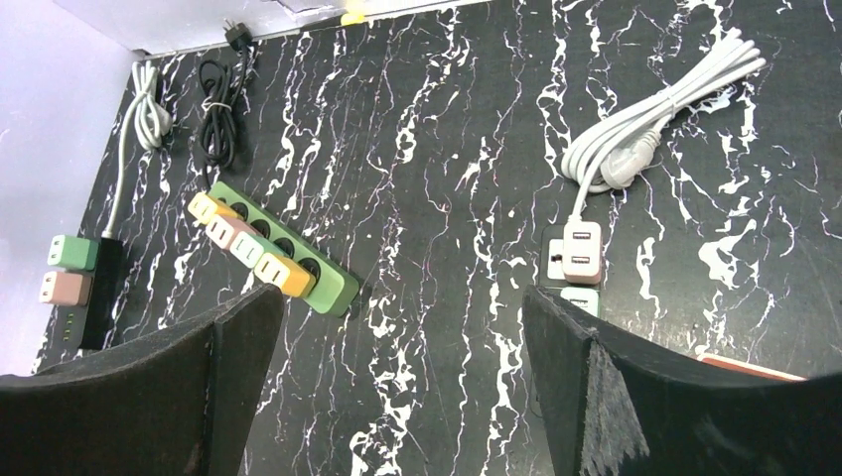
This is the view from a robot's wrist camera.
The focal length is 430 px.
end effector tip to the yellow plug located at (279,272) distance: 29.0 centimetres
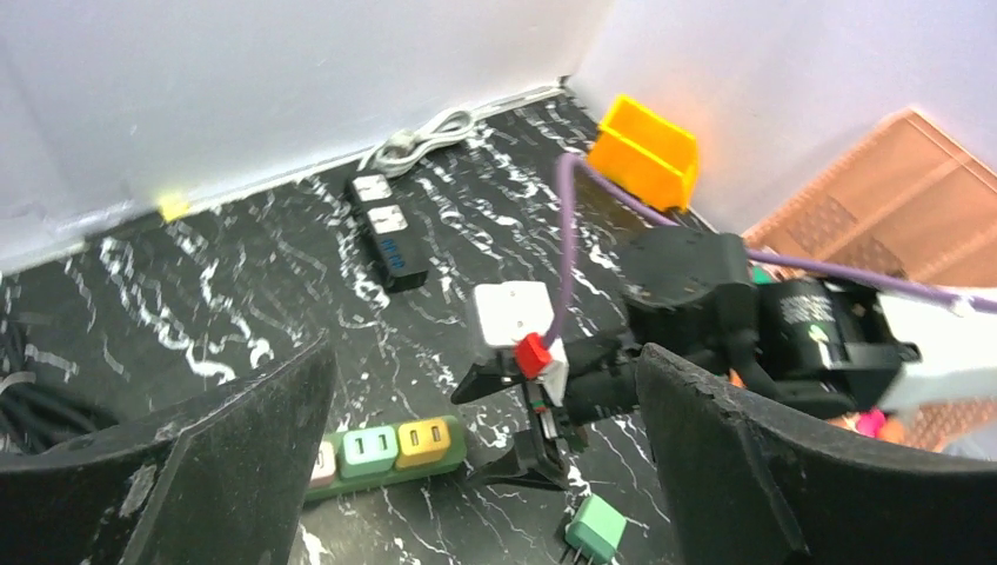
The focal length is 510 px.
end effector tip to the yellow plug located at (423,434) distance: 27.7 centimetres
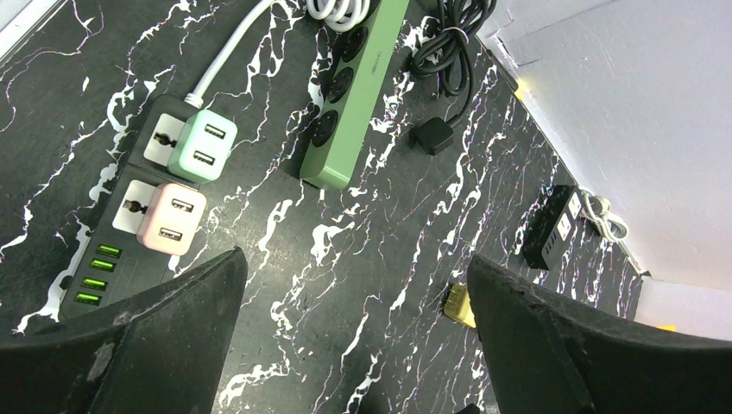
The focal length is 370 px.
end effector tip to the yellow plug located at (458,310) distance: 34.3 centimetres
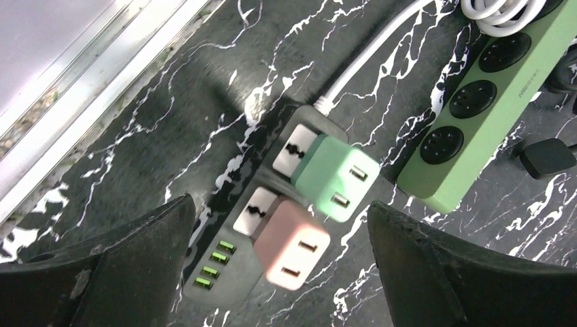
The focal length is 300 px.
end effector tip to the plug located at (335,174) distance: 3.5 centimetres
